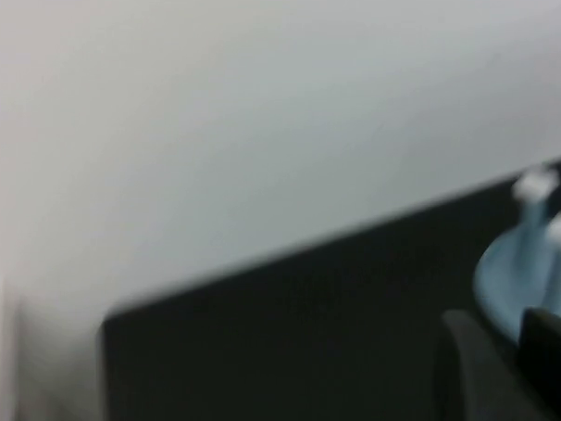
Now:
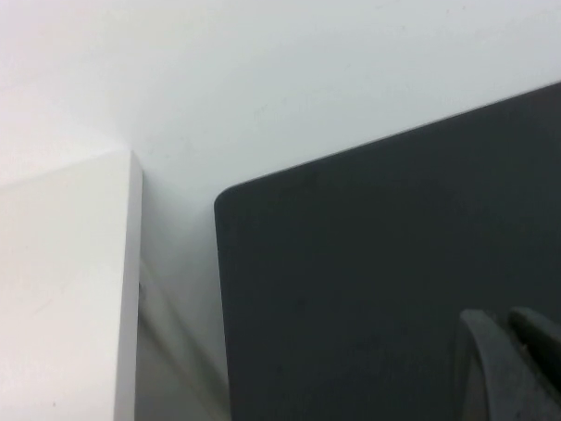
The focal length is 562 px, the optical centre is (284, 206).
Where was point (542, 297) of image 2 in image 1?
out of view
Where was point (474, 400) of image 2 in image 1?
on the gripper
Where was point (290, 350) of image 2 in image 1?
out of view
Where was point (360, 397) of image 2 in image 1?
out of view
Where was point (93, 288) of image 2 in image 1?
out of view
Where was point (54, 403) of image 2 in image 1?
out of view
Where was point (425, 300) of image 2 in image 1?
out of view
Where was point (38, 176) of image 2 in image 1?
out of view
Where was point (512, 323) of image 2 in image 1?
on the gripper
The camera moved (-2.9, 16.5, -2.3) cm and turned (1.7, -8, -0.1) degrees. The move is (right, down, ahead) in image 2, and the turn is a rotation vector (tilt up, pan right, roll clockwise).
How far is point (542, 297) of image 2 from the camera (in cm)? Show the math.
Same point in image 1: out of view, so can't triangulate
Estimated depth ≈ 50.7 cm
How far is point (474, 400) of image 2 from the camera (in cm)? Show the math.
Same point in image 1: it moves with the camera, so can't triangulate
Estimated depth ≈ 10.1 cm
